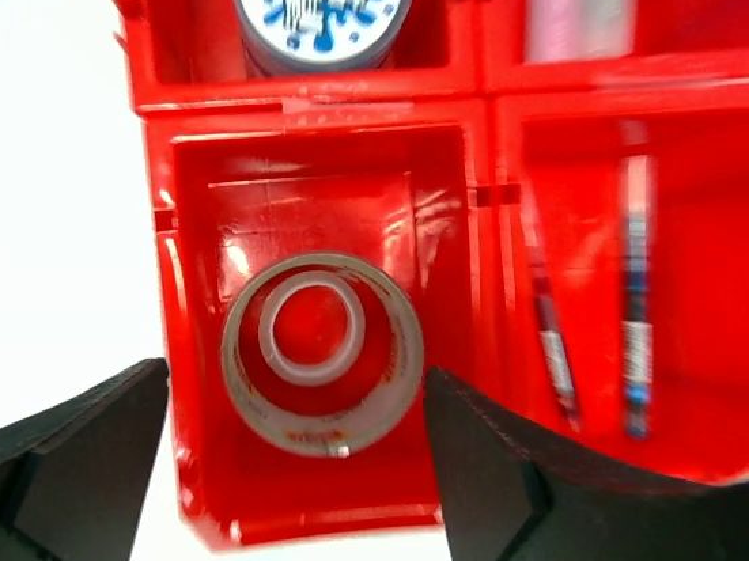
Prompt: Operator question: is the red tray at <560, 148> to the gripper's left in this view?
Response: No

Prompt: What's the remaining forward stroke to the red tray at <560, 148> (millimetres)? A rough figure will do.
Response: 122 mm

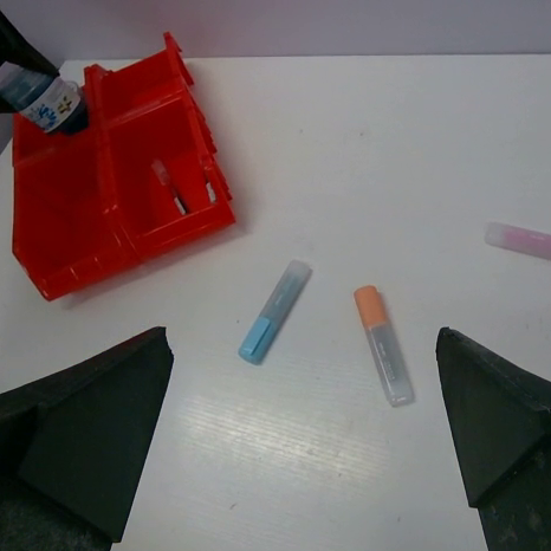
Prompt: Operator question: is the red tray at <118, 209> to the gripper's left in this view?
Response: Yes

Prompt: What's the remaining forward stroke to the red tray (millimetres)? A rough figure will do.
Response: 300 mm

